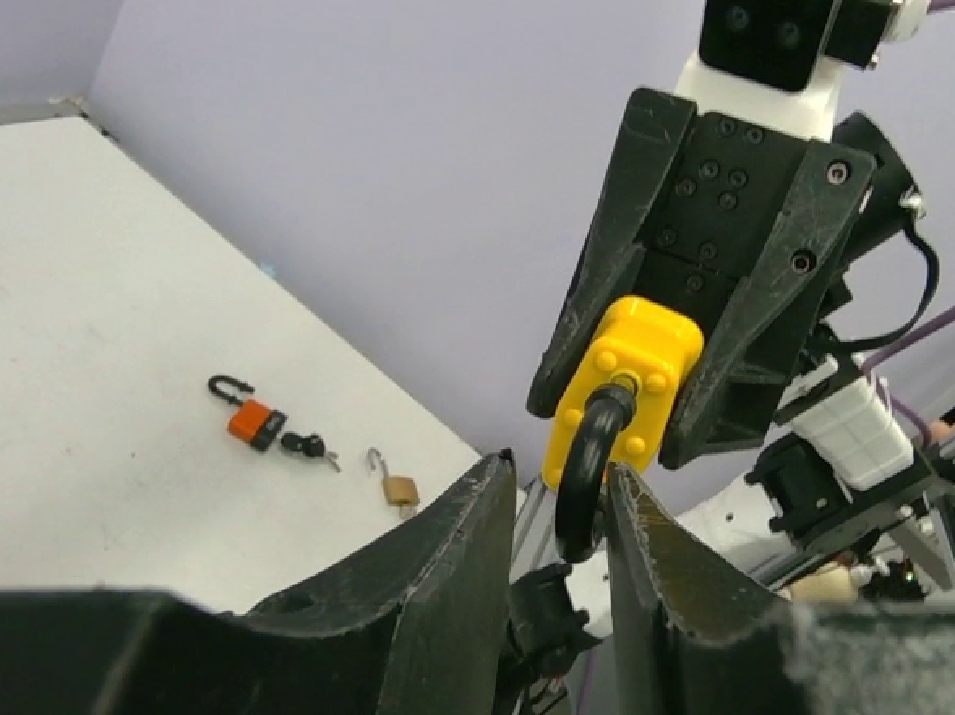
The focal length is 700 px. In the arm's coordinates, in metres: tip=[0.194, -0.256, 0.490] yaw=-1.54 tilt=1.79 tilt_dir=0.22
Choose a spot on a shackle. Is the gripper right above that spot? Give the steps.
Shackle: at (592, 464)
Spot straight below the gripper: (557, 470)
Gap right in the picture: about 0.000 m
Gap up in the picture: about -0.008 m
Picture right, in the arm's axes = (cos(yaw), sin(yaw)) = (cos(-1.54), sin(-1.54)) = (0.031, -1.000)
Picture up, in the arm's axes = (-sin(yaw), cos(yaw)) = (1.000, 0.031)
Move = gap right * picture right + gap up * picture up = 0.000 * (0.031, -1.000) + (-0.008) * (1.000, 0.031) = (-0.008, 0.000) m
Goal = tip + move = (0.194, -0.256) + (-0.008, 0.000) = (0.186, -0.256) m
Length of the move = sqrt((-0.008)^2 + 0.000^2) = 0.008 m
Lined up (within 0.02 m)? 0.008 < 0.02, so yes
